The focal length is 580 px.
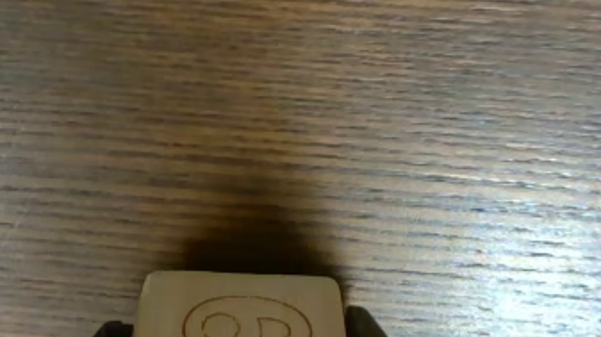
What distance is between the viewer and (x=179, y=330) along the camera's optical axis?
7.9 centimetres

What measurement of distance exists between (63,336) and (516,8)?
0.299 ft

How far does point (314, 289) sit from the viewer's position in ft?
0.29

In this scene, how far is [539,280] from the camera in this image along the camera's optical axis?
0.339 feet

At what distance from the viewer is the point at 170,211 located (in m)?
0.09

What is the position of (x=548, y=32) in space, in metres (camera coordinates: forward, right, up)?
(0.086, 0.034, 0.019)

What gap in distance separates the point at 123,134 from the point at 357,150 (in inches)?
1.41

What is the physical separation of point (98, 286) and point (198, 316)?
0.03 metres

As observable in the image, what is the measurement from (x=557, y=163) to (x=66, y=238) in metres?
0.08

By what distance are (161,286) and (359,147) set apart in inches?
1.44

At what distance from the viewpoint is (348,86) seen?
86mm

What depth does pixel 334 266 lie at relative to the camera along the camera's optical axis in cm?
9.9

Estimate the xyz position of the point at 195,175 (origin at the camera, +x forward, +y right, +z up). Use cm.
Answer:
(9.0, -1.7, -0.1)

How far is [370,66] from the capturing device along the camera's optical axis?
0.09 meters

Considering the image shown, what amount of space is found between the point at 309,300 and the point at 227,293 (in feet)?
0.04

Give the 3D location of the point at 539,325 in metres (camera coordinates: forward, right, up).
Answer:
(0.107, 0.041, -0.027)

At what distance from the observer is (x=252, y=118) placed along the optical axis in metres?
0.09

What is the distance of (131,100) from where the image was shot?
3.32 inches
